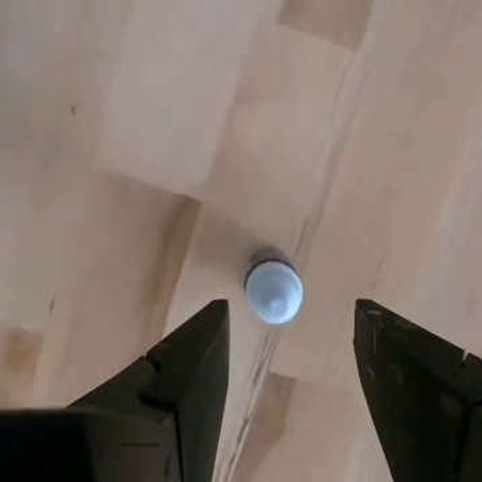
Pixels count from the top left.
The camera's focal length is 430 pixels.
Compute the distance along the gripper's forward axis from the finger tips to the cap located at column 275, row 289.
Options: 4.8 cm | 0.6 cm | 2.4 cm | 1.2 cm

2.4 cm

